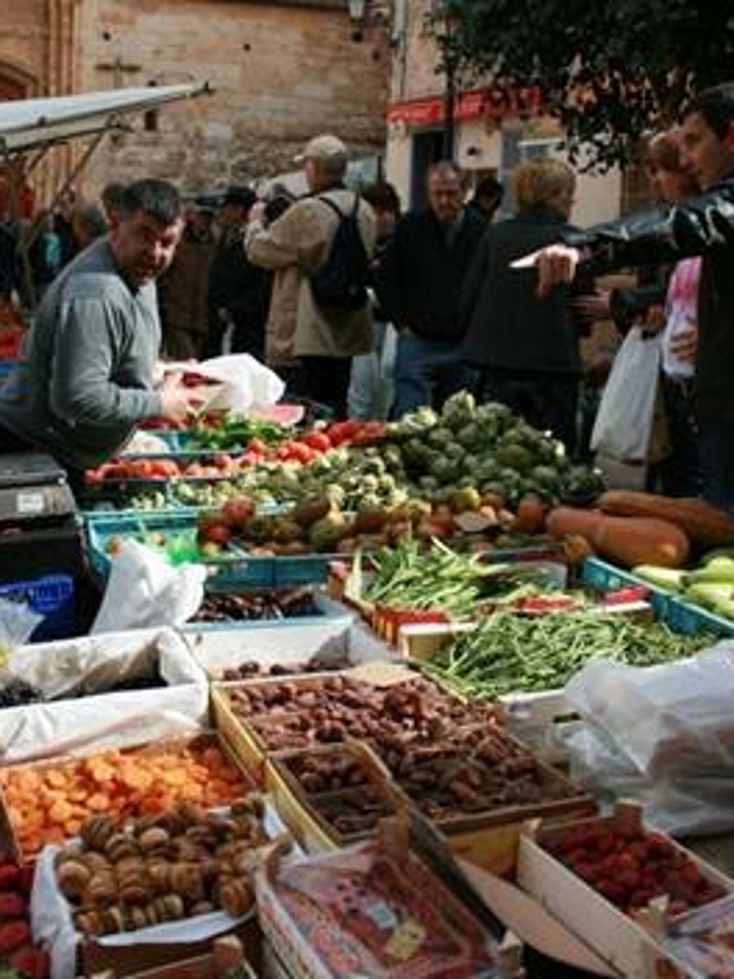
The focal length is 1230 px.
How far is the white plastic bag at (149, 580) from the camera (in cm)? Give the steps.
Endpoints: (91, 633), (206, 568)
True size ≈ 39.8 cm
Size in the image = √((206 - 91)² + (633 - 568)²) = 132 px
Depth = focal length · true size / size in the image = 1230 · 39.8 / 132 = 370.9 cm
